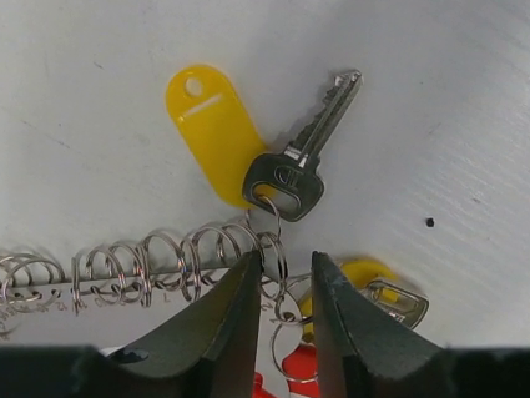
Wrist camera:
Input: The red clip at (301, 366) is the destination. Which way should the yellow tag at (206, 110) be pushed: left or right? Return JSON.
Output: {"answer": "right"}
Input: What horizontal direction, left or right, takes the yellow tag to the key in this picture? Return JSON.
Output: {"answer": "right"}
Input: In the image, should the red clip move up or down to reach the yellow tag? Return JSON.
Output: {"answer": "up"}
